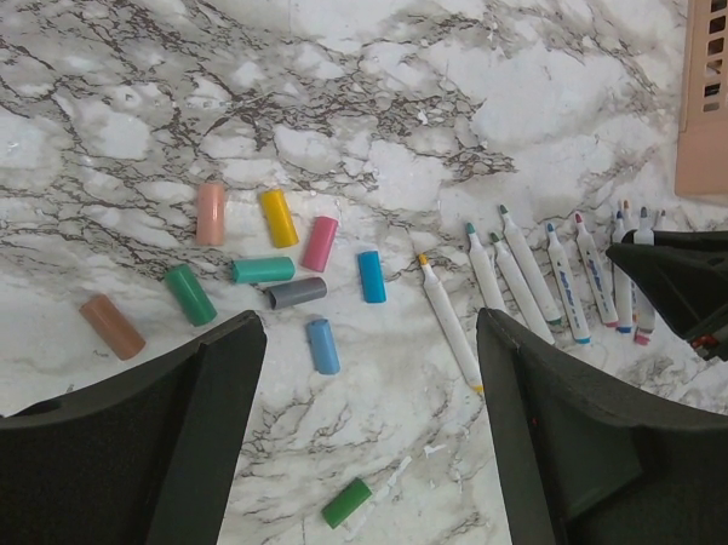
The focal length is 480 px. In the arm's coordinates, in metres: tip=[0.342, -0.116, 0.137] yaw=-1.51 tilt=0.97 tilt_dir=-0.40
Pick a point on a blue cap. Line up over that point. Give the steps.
Blue cap: at (319, 330)
Spot straight below the gripper: (251, 289)
Gap right in the image ≈ 0.036 m
Gap up in the image ≈ -0.024 m
Image right, in the arm's axes = (cos(yaw), sin(yaw)) = (cos(-1.51), sin(-1.51)) = (0.061, -0.998)
Image up, in the arm's axes = (-sin(yaw), cos(yaw)) = (0.998, 0.061)
Move = gap right * image right + gap up * image up = 0.036 * (0.061, -0.998) + (-0.024) * (0.998, 0.061) = (-0.022, -0.037) m
New position = tip + move = (0.342, -0.116) + (-0.022, -0.037) = (0.320, -0.153) m
Length of the move = sqrt((-0.022)^2 + (-0.037)^2) = 0.043 m
Lined up before moving (within 0.02 m)? 0.043 >= 0.02, so no
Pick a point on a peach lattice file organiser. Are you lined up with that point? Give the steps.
Peach lattice file organiser: at (724, 166)
Spot straight below the gripper: (251, 289)
Gap right in the image ≈ 0.430 m
Gap up in the image ≈ 0.093 m
Image right, in the arm's axes = (cos(yaw), sin(yaw)) = (cos(-1.51), sin(-1.51)) = (0.061, -0.998)
Image up, in the arm's axes = (-sin(yaw), cos(yaw)) = (0.998, 0.061)
Move = gap right * image right + gap up * image up = 0.430 * (0.061, -0.998) + 0.093 * (0.998, 0.061) = (0.119, -0.423) m
New position = tip + move = (0.342, -0.116) + (0.119, -0.423) = (0.461, -0.539) m
Length of the move = sqrt(0.119^2 + (-0.423)^2) = 0.439 m
Lined up (within 0.02 m)? 0.439 >= 0.02, so no
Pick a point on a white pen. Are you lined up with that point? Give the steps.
White pen: at (561, 267)
Spot straight below the gripper: (251, 289)
Gap right in the image ≈ 0.244 m
Gap up in the image ≈ 0.004 m
Image right, in the arm's axes = (cos(yaw), sin(yaw)) = (cos(-1.51), sin(-1.51)) = (0.061, -0.998)
Image up, in the arm's axes = (-sin(yaw), cos(yaw)) = (0.998, 0.061)
Move = gap right * image right + gap up * image up = 0.244 * (0.061, -0.998) + 0.004 * (0.998, 0.061) = (0.019, -0.243) m
New position = tip + move = (0.342, -0.116) + (0.019, -0.243) = (0.361, -0.359) m
Length of the move = sqrt(0.019^2 + (-0.243)^2) = 0.244 m
Lined up (within 0.02 m)? 0.244 >= 0.02, so no
